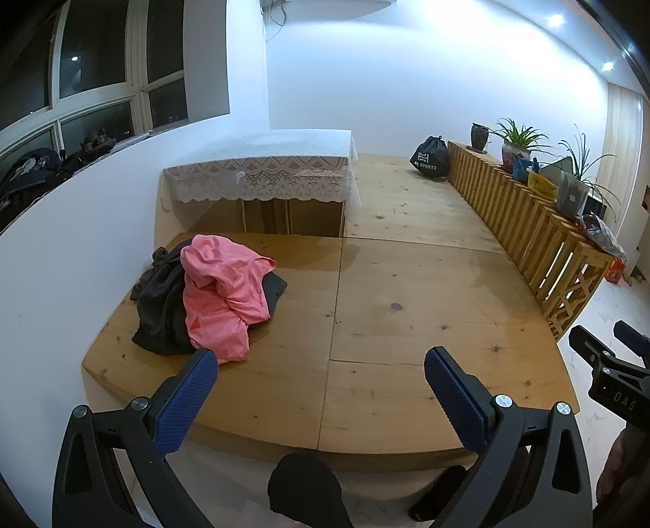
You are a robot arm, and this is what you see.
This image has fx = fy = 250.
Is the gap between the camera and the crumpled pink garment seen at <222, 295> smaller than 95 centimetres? yes
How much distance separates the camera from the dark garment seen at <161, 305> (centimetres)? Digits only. 48.0
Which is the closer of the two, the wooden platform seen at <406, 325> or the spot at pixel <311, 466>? spot at pixel <311, 466>
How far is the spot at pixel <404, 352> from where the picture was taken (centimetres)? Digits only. 50.4
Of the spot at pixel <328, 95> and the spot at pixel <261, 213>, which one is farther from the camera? spot at pixel <328, 95>
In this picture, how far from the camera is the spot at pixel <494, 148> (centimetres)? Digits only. 136.6
